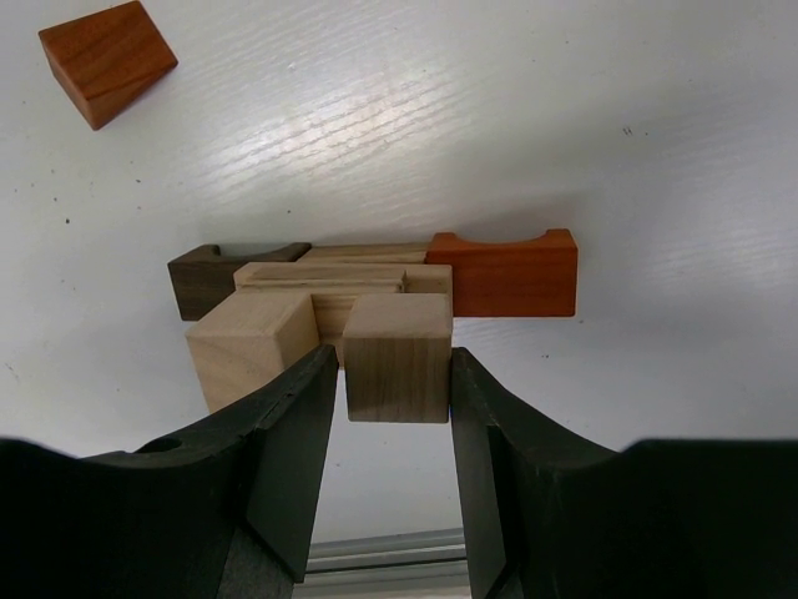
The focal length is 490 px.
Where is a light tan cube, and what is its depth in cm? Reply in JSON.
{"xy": [397, 336], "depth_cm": 13.1}
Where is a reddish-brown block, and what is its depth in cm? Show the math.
Location: (109, 55)
Opposite edges: (62, 85), (154, 25)
Apparent size = √((154 - 62)² + (85 - 25)²) = 110 px
Actual size ≈ 4.6 cm
Distance = focal length × actual size / apparent size = 490 × 4.6 / 110 = 20.5 cm
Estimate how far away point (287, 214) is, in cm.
23.4
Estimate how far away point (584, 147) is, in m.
0.200
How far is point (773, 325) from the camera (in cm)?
21.4
